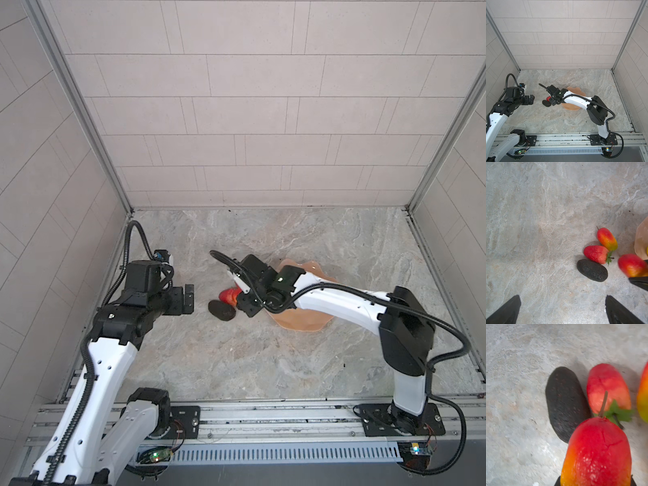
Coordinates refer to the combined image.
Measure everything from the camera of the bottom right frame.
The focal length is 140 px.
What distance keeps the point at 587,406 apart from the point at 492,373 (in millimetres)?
162

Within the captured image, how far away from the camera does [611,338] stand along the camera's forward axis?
0.18 m

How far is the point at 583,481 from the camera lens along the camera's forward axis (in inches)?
2.59

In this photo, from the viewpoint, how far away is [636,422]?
0.544ft

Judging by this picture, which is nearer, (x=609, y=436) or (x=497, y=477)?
(x=609, y=436)

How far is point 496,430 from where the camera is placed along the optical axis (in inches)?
9.23

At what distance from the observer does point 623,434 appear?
7.3 cm

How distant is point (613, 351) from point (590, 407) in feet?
0.28

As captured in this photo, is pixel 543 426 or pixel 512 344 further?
pixel 512 344

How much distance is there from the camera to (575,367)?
19.8 cm

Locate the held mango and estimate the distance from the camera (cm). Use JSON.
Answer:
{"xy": [596, 462], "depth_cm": 6.5}

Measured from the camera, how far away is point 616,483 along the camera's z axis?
0.206 feet

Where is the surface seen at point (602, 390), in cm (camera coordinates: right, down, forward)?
(3.8, -1.4, 14.1)

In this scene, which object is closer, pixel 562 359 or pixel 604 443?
pixel 604 443

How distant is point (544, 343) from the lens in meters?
0.22

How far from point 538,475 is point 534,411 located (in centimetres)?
8.4

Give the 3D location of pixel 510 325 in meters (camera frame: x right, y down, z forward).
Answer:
(-0.080, -0.112, 0.236)

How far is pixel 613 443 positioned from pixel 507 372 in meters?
0.21
